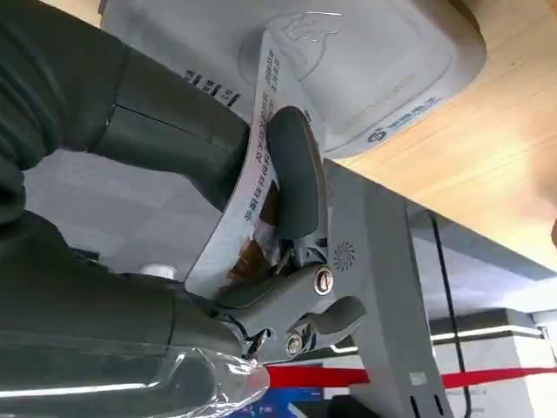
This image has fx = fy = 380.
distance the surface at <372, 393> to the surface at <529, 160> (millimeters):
850
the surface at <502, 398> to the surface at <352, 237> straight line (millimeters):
4609
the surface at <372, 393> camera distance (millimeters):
942
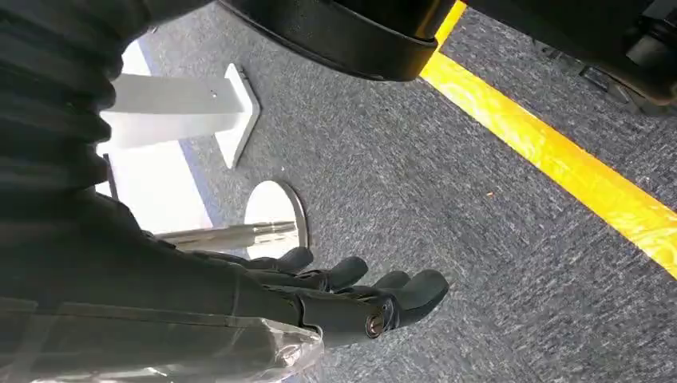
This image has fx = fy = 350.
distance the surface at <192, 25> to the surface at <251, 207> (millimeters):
843
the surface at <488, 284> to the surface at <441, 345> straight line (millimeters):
172
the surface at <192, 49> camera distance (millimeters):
1407
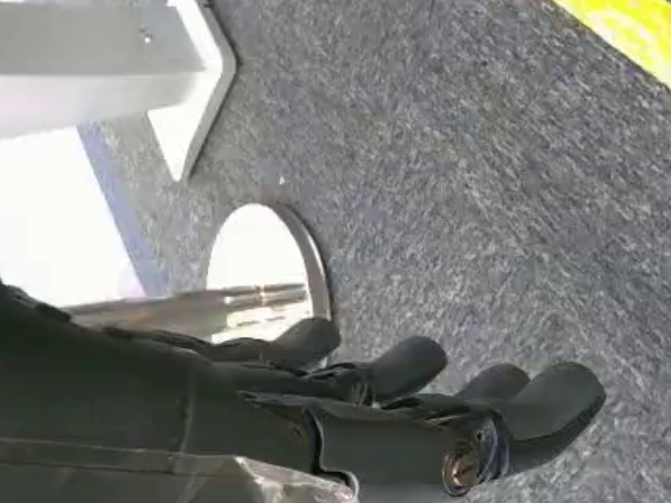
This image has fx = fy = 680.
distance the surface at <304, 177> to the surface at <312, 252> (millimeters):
108
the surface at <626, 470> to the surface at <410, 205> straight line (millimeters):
370
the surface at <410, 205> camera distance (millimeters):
812
